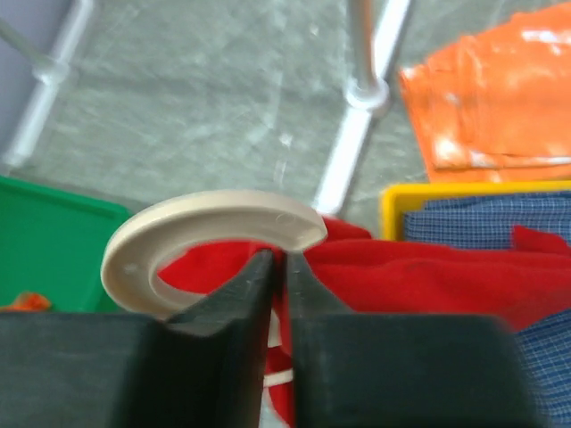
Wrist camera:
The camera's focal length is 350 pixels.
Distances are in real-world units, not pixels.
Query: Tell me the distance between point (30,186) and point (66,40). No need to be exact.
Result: 13 inches.
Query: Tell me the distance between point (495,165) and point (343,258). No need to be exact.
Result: 11 inches.
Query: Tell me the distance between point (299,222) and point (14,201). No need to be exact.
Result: 26 inches.
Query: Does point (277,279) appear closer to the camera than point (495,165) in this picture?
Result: Yes.
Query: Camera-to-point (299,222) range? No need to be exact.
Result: 5 inches.
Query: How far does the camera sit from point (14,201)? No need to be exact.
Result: 23 inches.
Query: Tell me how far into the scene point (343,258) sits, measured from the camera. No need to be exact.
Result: 9 inches.
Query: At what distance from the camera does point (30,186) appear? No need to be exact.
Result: 20 inches.
